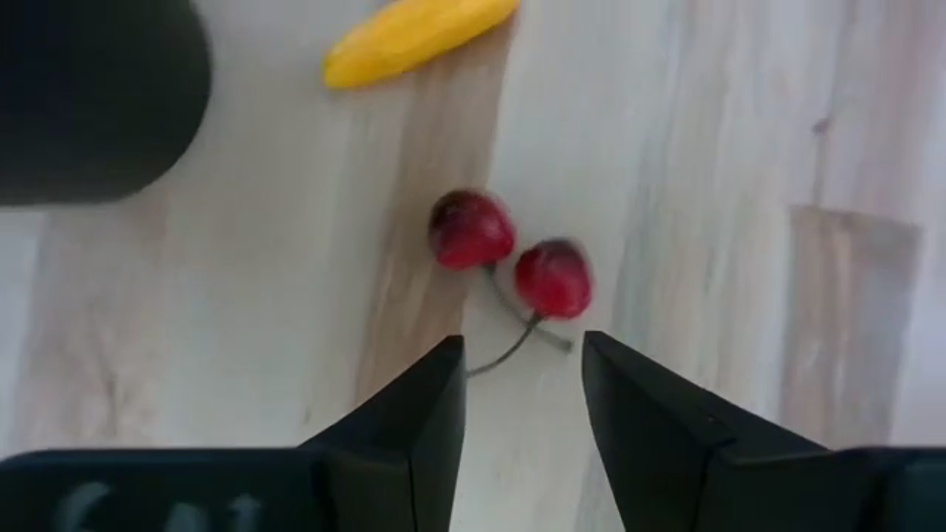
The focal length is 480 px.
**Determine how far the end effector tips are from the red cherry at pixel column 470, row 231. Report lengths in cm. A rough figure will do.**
4 cm.

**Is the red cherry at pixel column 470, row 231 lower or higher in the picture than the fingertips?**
Higher.

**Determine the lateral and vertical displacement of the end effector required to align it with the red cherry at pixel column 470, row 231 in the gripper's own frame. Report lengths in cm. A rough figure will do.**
Left 1 cm and up 2 cm.

